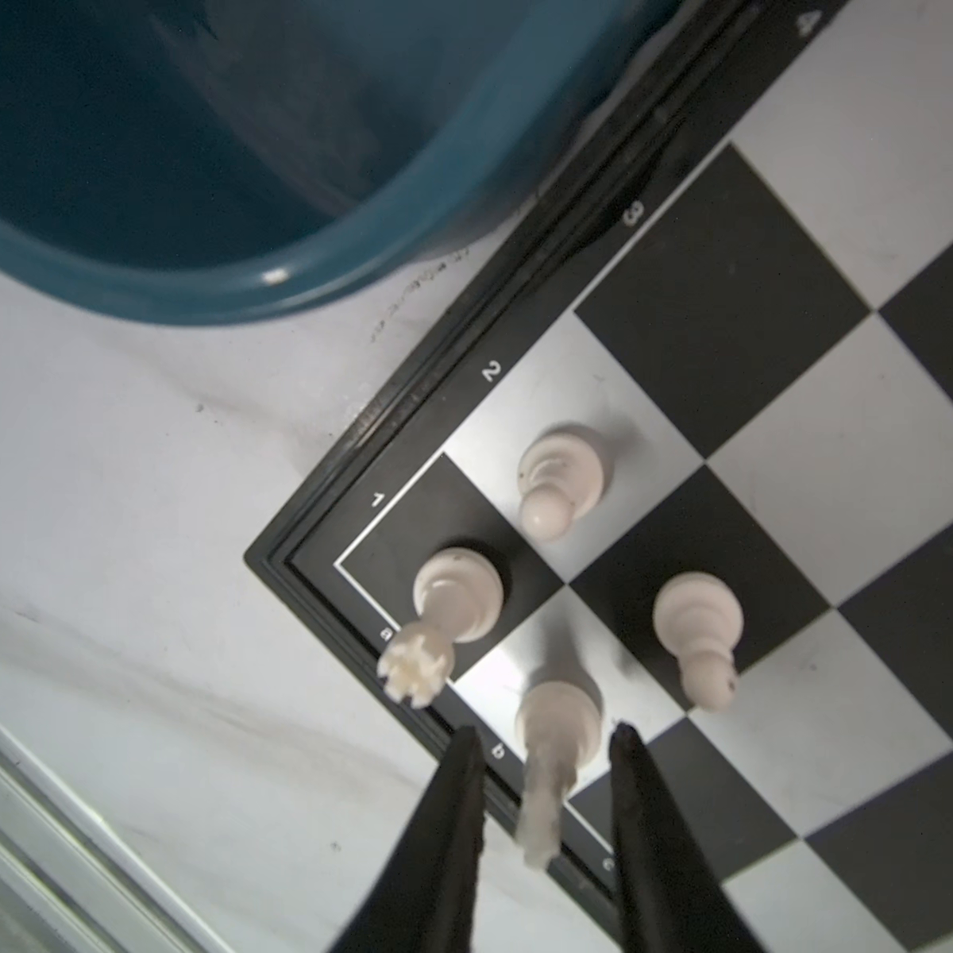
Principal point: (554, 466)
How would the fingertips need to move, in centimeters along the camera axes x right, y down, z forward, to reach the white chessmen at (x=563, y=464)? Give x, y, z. (0.5, -4.8, -0.1)
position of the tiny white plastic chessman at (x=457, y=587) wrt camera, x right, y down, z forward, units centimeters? (-1.6, 2.4, 10.2)
